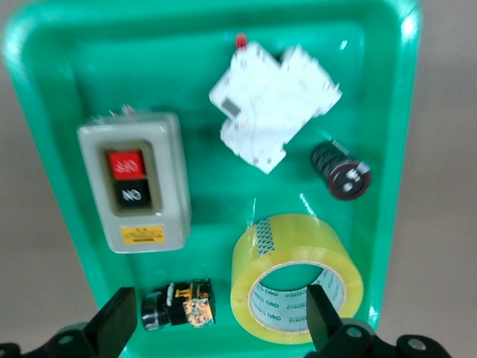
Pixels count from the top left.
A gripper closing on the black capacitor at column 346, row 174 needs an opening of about 1.0 inches.
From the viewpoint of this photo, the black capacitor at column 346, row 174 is 7.6 inches away.
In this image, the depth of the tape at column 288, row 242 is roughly 9.1 inches.
